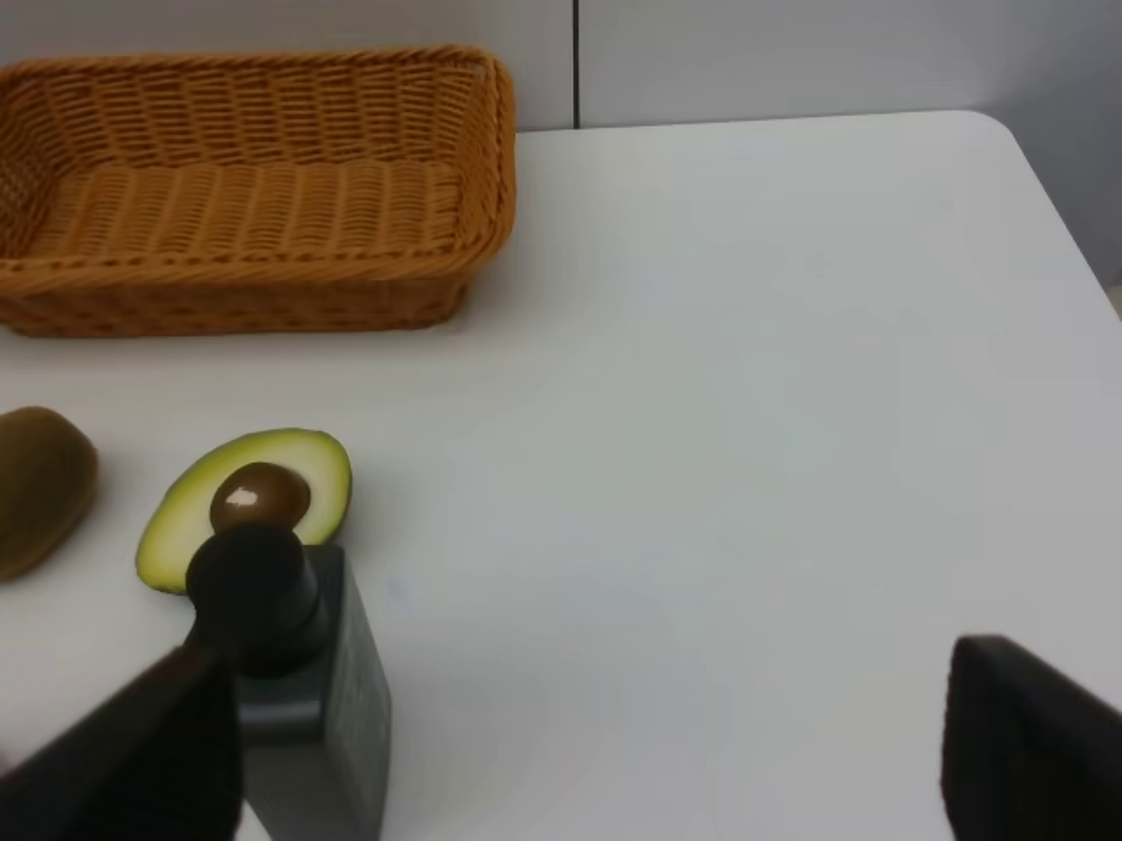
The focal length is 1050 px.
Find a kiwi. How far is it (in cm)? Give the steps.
Position in the image: (48, 463)
Endpoints: (49, 410), (49, 554)
Apparent size = 554 - 410 = 144 px
Actual size ≈ 6.4 cm
Depth = focal length × actual size / apparent size = 1050 × 6.4 / 144 = 46.7 cm
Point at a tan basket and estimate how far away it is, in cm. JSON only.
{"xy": [188, 193], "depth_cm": 63.1}
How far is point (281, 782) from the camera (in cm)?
31.8
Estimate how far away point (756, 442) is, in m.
0.496
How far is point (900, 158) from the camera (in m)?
0.650
